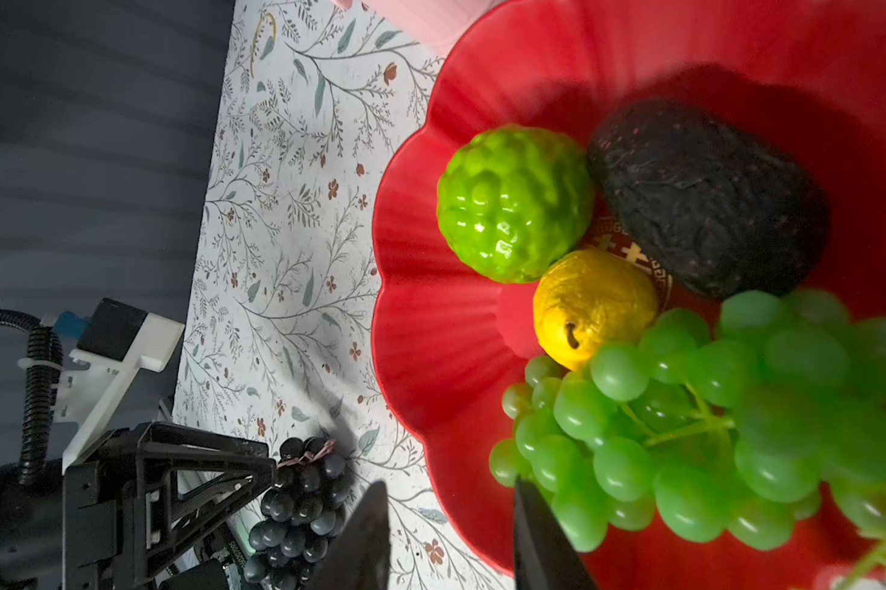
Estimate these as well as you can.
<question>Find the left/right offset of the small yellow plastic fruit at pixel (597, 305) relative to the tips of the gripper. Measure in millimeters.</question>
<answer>57 mm right, more or less.</answer>
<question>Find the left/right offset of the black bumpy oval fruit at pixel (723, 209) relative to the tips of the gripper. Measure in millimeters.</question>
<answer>88 mm right, more or less.</answer>
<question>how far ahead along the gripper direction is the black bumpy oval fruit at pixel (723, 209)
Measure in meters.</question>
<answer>Close to 0.062 m.</answer>
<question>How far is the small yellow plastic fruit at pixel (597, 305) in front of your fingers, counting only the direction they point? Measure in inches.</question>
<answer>2.8 in forward.</answer>
